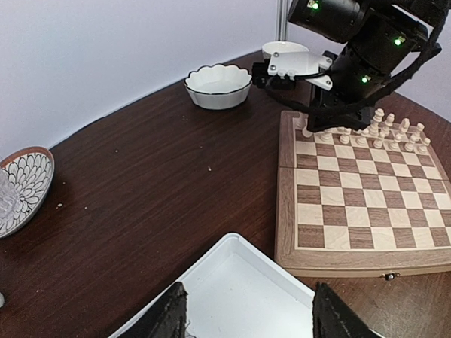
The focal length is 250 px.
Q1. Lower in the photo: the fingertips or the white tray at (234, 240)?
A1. the fingertips

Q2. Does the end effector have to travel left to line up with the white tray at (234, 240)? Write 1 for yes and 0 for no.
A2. 1

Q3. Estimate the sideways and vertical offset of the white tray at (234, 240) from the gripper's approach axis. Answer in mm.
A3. left: 17mm / down: 90mm

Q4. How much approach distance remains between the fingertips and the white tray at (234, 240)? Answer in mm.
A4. 138mm

